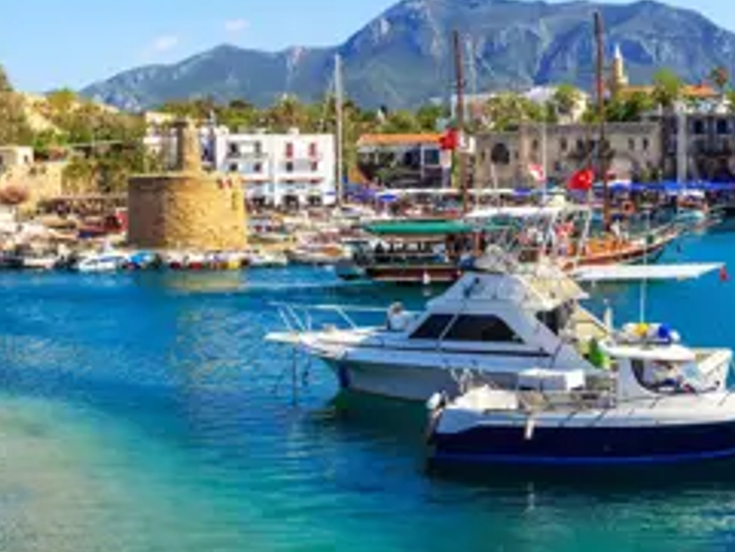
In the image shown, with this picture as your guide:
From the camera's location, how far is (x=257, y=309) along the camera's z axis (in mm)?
51200

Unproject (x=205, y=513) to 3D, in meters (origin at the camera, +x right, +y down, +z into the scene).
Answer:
(-2.27, 3.40, 22.27)

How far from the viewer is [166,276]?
66.1 meters

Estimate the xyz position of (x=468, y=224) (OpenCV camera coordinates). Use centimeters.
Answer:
(359, -185, 5394)

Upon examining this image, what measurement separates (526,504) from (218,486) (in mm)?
4980

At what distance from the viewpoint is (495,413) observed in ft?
79.7

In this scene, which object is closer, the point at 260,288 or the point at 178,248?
the point at 260,288

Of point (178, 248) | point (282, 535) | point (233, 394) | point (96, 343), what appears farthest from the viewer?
point (178, 248)

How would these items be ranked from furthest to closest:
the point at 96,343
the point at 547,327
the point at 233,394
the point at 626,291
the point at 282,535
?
the point at 626,291 → the point at 96,343 → the point at 233,394 → the point at 547,327 → the point at 282,535

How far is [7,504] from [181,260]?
46208 millimetres

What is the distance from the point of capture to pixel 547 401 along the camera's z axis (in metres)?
24.7

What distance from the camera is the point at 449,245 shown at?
6097 centimetres

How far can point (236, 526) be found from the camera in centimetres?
2149

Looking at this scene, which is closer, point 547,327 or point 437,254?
point 547,327

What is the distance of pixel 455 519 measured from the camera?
70.6 ft

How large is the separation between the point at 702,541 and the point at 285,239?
60199 millimetres

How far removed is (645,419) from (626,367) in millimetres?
1514

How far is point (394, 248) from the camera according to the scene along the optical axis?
201ft

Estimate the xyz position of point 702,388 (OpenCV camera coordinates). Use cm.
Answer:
(554, 188, 2462)

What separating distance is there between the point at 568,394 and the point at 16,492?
8.68 metres

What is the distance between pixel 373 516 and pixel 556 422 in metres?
3.76

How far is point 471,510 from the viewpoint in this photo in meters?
22.0

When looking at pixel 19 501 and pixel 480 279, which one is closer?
pixel 19 501
